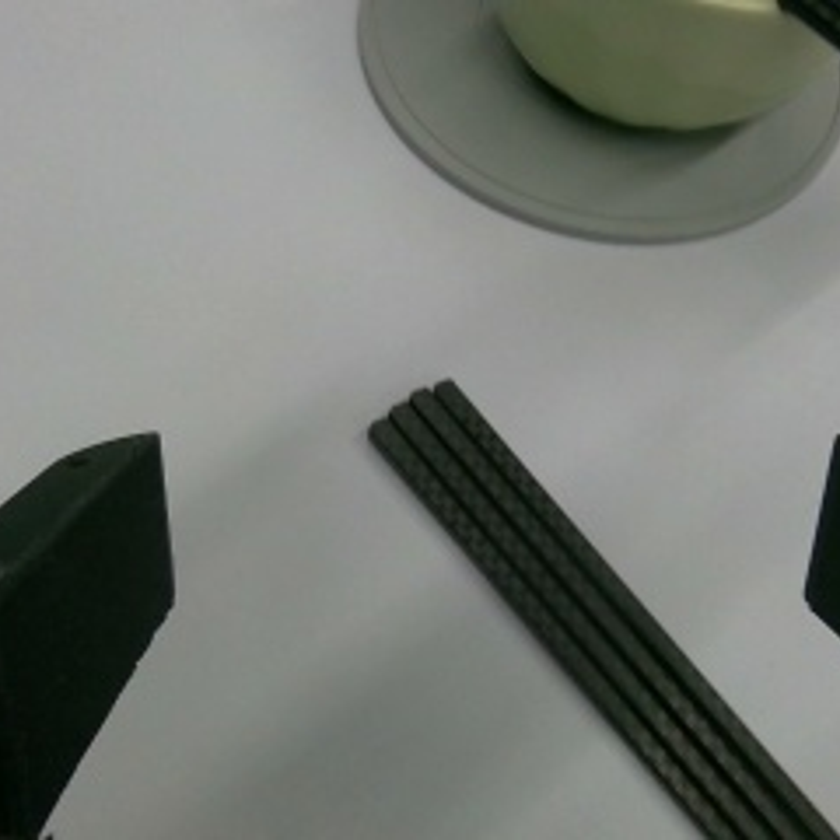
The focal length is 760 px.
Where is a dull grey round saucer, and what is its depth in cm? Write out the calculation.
Position in the image: (596, 180)
Edges: (371, 89), (815, 169)
Apparent size = sqrt((815 - 371)^2 + (169 - 89)^2) = 451 px
Real size ≈ 13.6 cm
Depth = focal length * real size / apparent size = 760 * 13.6 / 451 = 22.9 cm
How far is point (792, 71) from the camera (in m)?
0.18
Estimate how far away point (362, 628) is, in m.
0.17
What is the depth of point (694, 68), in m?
0.18
